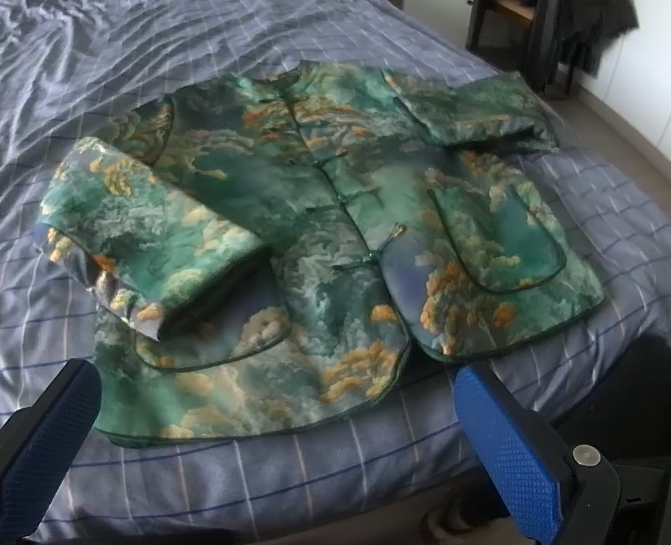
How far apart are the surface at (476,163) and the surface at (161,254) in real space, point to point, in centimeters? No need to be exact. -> Estimated: 41 cm.
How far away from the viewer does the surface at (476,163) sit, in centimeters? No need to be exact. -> That's 53 cm.
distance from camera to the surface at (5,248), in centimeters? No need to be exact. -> About 37 cm.
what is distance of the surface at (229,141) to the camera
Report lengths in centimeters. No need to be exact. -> Close to 51 cm.
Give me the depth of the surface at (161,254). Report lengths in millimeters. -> It's 350 mm away.
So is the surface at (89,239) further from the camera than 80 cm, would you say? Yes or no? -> no
